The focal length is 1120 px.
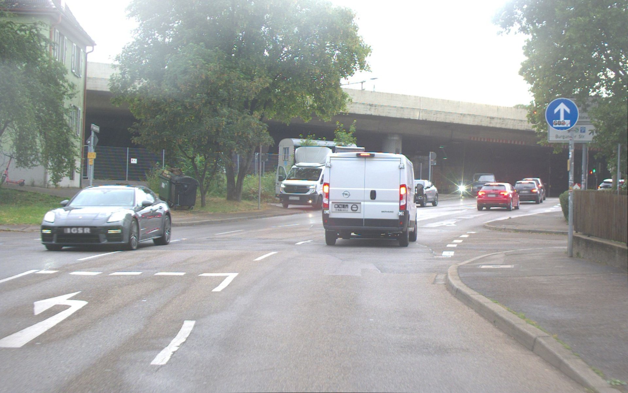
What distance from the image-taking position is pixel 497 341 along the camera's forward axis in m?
11.2

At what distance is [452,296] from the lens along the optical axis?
616 inches

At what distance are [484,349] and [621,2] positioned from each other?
3011 cm

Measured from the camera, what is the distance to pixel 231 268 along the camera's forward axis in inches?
788

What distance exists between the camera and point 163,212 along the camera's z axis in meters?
26.0

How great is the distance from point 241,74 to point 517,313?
36.9 m

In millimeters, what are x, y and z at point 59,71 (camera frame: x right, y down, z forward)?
(-9676, -4577, 42874)

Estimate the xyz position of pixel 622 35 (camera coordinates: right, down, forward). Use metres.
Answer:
(10.48, -5.26, 37.82)

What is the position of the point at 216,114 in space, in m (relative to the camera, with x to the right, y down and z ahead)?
(-4.04, -3.27, 47.51)

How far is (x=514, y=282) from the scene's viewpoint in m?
16.4

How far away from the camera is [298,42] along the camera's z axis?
50234mm

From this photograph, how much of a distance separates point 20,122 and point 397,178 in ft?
59.6

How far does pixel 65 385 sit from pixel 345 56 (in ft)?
152

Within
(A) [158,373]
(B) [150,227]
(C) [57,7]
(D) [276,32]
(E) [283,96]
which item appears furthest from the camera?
(D) [276,32]

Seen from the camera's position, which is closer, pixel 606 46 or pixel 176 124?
pixel 606 46

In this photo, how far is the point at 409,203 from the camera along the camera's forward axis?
85.3 ft

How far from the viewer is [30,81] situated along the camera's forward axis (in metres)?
39.4

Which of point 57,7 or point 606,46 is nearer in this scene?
point 606,46

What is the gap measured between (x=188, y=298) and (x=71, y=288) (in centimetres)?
221

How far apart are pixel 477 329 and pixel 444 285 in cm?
524

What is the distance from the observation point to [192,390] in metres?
8.46

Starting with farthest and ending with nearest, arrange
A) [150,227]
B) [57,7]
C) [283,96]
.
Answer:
[283,96] → [57,7] → [150,227]
